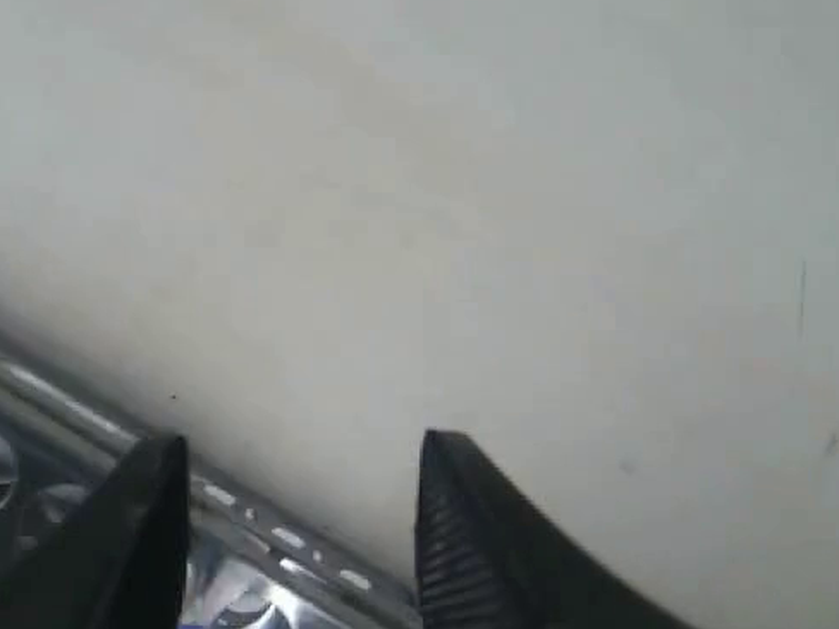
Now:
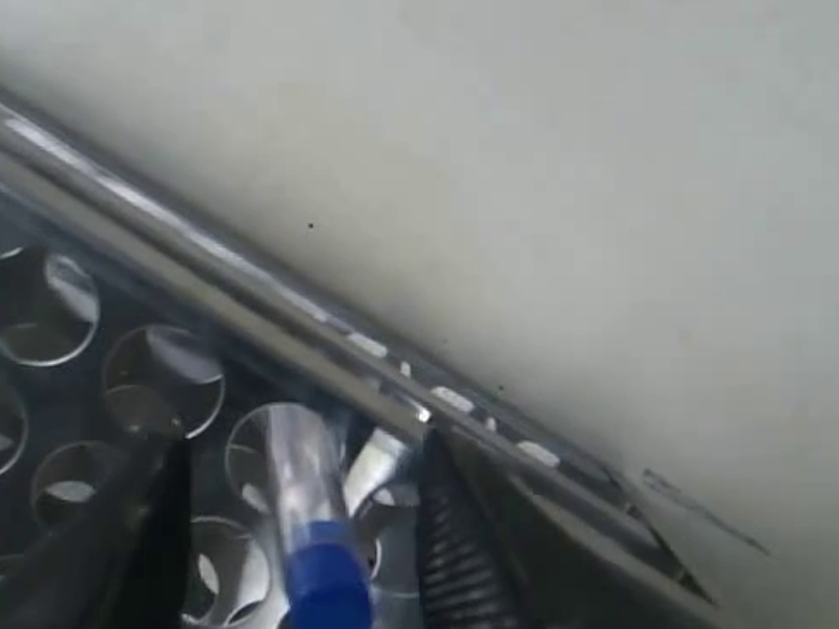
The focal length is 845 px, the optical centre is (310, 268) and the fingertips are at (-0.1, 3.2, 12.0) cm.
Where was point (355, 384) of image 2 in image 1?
[212, 523]
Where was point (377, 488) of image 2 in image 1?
[228, 603]
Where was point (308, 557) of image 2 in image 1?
out of view
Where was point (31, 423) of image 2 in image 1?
out of view
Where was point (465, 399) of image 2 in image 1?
[296, 537]
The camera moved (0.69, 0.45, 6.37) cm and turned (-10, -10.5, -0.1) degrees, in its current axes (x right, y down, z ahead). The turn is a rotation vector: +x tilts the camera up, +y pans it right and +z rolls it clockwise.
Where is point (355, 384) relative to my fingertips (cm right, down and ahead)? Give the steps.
In image 1: (212, 523)
Lens distortion: small
Without the rotation = (212, 523) rotated by (10, 10.5, 0.1) degrees = (368, 368)
Shift in y = 368 − 384 = -16 px
Pixels from centre = 368 − 268 = 100 px
Depth = (focal length × move down − pixels from centre × move ahead) / shift = (845 × 0.45 − 100 × 6.37) / (-16) = (380.25 − 637) / (-16) = -256.75 / (-16) = 16.0 cm
Right of the camera = (x − centre x) × depth / focal length = (355 − 310) × 16.0 / 845 = 0.9 cm
Down from the camera = (y − centre y) × depth / focal length = (384 − 268) × 16.0 / 845 = 2.2 cm
Offset = (right, down, depth) − fingertips = (0.9, 2.2, 16.0) − (-0.1, 3.2, 12.0) = (1.0, -1.0, 4.0) cm
Between the fingers? no
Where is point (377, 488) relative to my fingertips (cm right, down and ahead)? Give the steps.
In image 1: (228, 603)
Lens distortion: small
Without the rotation = (228, 603) rotated by (10, 10.5, 0.1) degrees = (383, 441)
Shift in y = 441 − 488 = -47 px
Pixels from centre = 441 − 268 = 173 px
Depth = (focal length × move down − pixels from centre × move ahead) / shift = (845 × 0.45 − 173 × 6.37) / (-47) = (380.25 − 1102.01) / (-47) = -721.76 / (-47) = 15.4 cm
Right of the camera = (x − centre x) × depth / focal length = (377 − 310) × 15.4 / 845 = 1.2 cm
Down from the camera = (y − centre y) × depth / focal length = (488 − 268) × 15.4 / 845 = 4.0 cm
Offset = (right, down, depth) − fingertips = (1.2, 4.0, 15.4) − (-0.1, 3.2, 12.0) = (1.3, 0.8, 3.4) cm
Between the fingers? no
